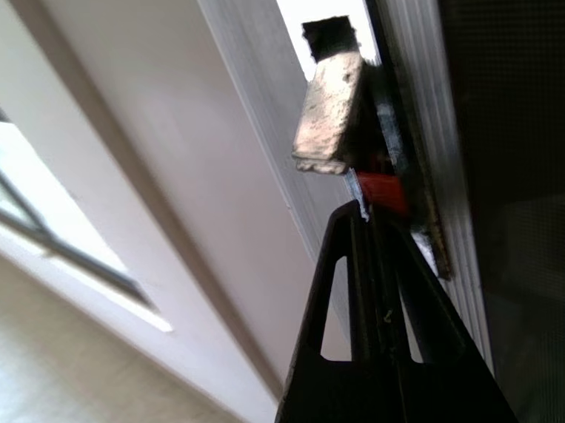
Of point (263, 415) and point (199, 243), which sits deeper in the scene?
point (263, 415)
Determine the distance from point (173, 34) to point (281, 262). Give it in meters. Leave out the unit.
0.35
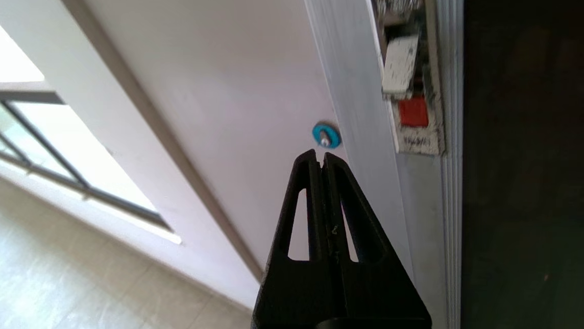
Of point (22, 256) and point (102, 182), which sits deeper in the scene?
point (22, 256)
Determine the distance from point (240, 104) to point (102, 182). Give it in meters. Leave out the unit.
1.69
